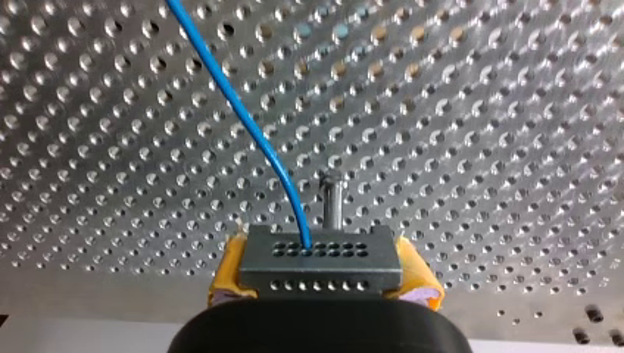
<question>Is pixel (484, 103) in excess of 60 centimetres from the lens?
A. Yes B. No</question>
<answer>B.</answer>
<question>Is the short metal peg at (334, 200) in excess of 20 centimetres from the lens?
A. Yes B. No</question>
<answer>A.</answer>
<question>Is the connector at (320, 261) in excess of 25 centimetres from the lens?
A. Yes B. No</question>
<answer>B.</answer>
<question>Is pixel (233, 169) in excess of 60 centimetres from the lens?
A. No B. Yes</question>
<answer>A.</answer>
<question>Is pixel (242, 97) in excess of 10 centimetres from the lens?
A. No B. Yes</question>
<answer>B.</answer>
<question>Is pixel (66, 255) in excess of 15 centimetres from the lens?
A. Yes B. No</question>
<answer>A.</answer>
